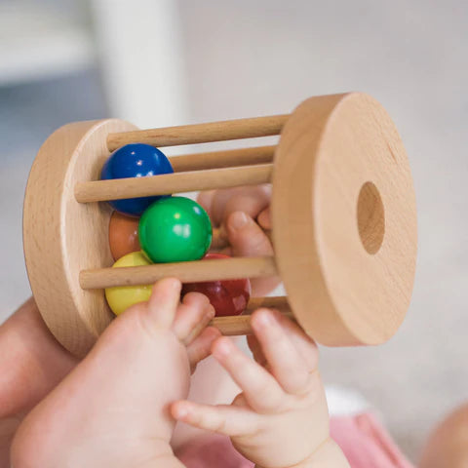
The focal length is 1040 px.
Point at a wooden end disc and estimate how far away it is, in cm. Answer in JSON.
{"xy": [344, 219], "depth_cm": 32.3}
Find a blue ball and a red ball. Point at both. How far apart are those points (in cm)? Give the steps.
Blue ball: pixel (136, 169), depth ≈ 37.0 cm
Red ball: pixel (222, 292), depth ≈ 38.4 cm
Difference in the image plane ≈ 5.4 cm
Depth difference = 38.4 - 37.0 = 1.4 cm
Total distance = sqrt(difference in the image plane^2 + depth difference^2) = sqrt(5.4^2 + 1.4^2) = 5.6 cm
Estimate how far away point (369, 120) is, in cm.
34.5
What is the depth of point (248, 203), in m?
0.441
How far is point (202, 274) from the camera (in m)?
0.337
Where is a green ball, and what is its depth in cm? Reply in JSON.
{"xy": [175, 230], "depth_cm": 36.0}
